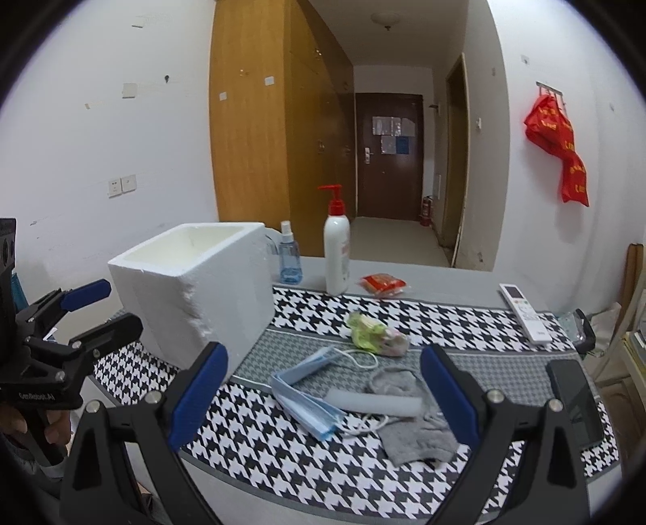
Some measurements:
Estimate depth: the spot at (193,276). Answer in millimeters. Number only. 215
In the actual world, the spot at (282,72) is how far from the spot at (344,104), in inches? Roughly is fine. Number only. 71
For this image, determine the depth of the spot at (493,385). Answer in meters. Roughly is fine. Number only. 0.24
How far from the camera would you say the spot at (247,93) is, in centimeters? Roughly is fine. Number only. 121
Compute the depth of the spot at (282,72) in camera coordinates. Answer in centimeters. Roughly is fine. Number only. 110
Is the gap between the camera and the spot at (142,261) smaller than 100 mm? no
